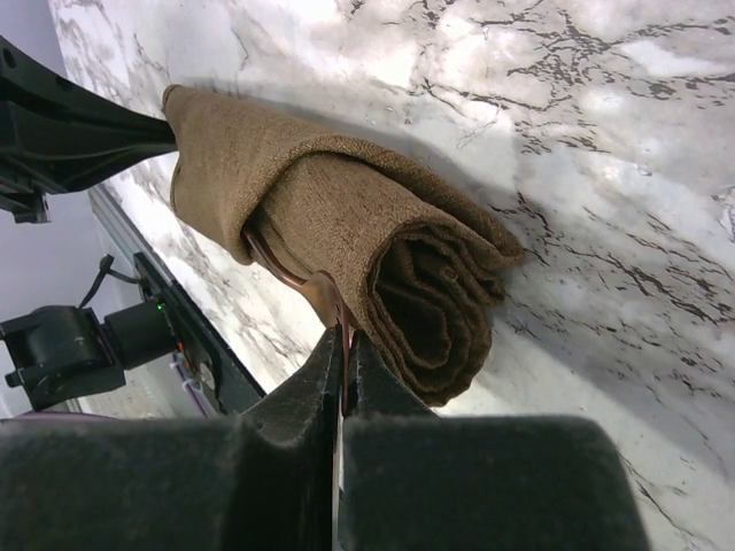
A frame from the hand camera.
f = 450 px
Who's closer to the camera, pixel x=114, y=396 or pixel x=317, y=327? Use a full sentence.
Between pixel x=114, y=396 and pixel x=317, y=327, the one more in the foreground is pixel x=317, y=327.
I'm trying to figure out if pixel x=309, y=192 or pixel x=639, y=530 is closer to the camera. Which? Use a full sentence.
Between pixel x=639, y=530 and pixel x=309, y=192, the nearer to the camera turns out to be pixel x=639, y=530.
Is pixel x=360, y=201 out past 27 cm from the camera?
No
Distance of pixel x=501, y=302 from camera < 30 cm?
Yes
